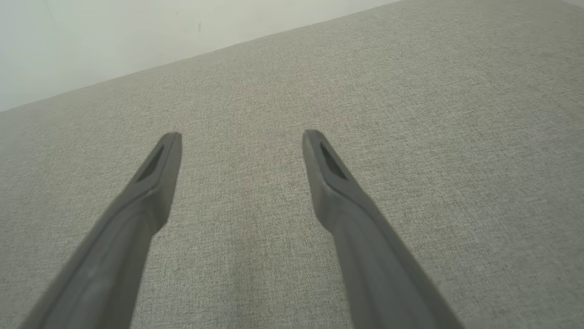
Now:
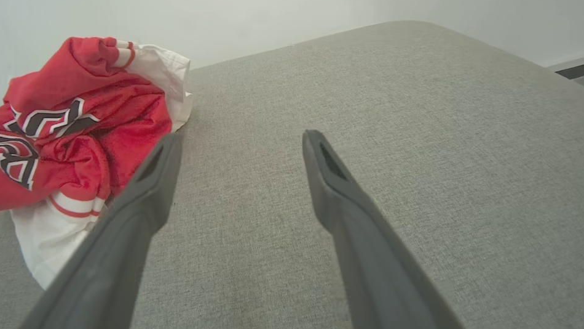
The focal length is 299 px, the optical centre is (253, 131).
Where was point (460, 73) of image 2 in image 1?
[575, 46]
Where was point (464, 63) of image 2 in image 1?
[577, 35]
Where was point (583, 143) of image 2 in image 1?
out of view
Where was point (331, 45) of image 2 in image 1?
[399, 14]
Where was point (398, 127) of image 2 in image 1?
[507, 114]
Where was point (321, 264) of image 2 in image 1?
hidden
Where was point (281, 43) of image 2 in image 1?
[331, 14]
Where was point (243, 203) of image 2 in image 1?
[313, 205]
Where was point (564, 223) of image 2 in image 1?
out of view
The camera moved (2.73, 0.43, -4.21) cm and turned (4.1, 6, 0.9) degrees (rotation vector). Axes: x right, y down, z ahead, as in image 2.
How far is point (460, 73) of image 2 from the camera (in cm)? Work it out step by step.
In image 1: (575, 46)
Lens distortion: too large to triangulate
Depth by eye ≈ 32.1 cm
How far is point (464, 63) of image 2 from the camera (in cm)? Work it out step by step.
In image 1: (577, 35)
Lens distortion: too large to triangulate
Depth by eye ≈ 34.0 cm
